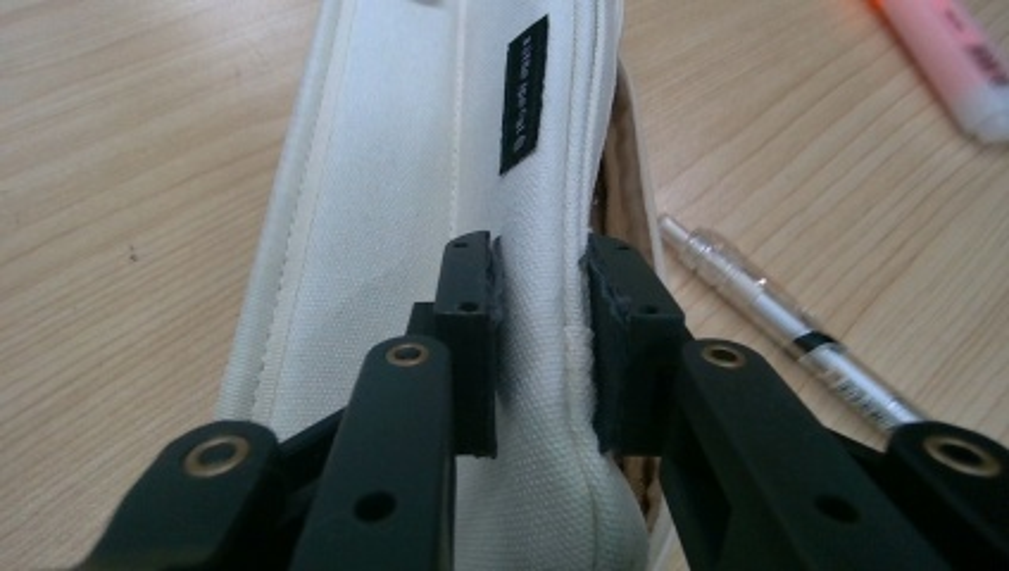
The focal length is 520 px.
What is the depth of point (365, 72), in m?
0.189
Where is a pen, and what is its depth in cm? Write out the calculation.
Position in the image: (710, 255)
Opposite edges: (775, 338), (800, 309)
Apparent size = √((800 − 775)² + (338 − 309)²) = 38 px
True size ≈ 1.3 cm
Distance from the camera = focal length × true size ÷ apparent size = 520 × 1.3 ÷ 38 = 17.8 cm
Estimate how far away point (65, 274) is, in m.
0.151
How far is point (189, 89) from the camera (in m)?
0.185
